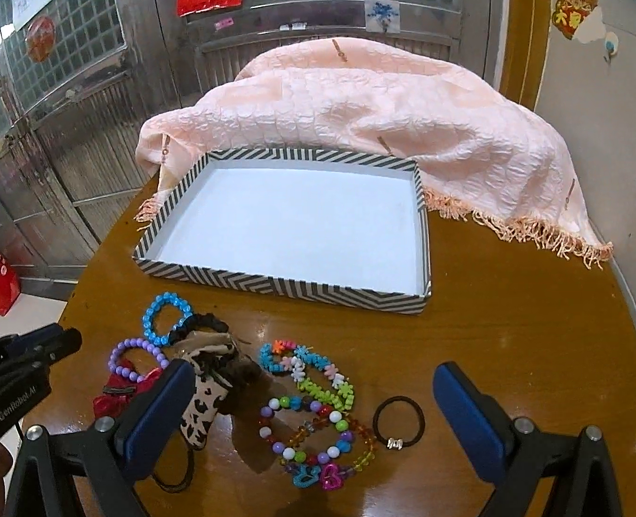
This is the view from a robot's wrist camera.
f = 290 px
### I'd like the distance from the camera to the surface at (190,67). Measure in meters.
0.572 meters

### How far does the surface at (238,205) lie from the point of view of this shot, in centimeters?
38.7 centimeters

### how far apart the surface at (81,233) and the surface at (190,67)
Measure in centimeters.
104.9 centimeters

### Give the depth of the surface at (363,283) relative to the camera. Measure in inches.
11.6 inches

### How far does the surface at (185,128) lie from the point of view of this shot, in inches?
15.9 inches

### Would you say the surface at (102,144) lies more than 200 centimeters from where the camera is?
no

